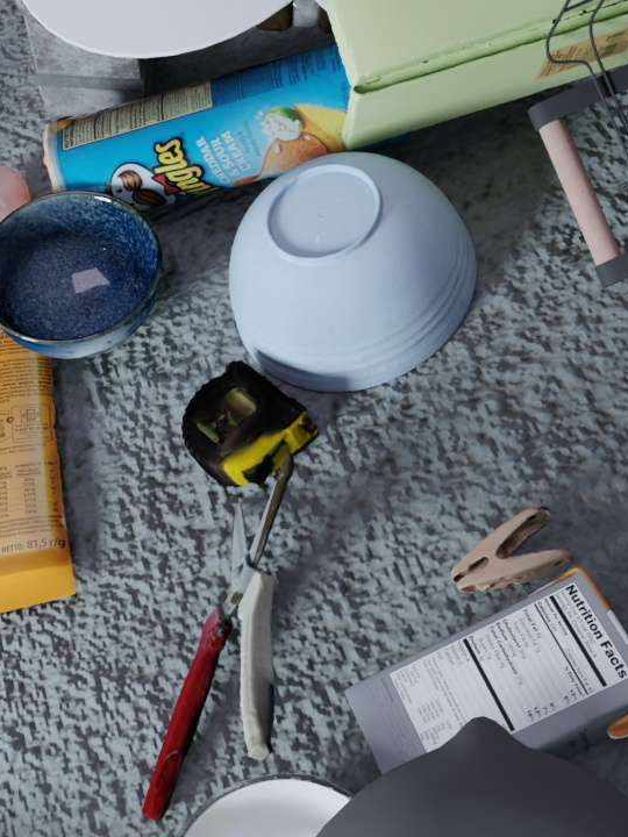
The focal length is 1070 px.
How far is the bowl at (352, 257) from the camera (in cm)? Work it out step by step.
Edge pixels: (229, 271), (478, 271)
Actual size across the view ≈ 14.4 cm
Size in pixels = 478 − 229 = 249 px
Depth = focal length × actual size / size in pixels = 1070 × 14.4 / 249 = 61.9 cm
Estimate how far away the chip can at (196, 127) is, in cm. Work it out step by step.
Edge pixels: (50, 182), (349, 97)
Actual size across the view ≈ 20.1 cm
Size in pixels = √((349 − 50)² + (182 − 97)²) = 311 px
Depth = focal length × actual size / size in pixels = 1070 × 20.1 / 311 = 69.2 cm
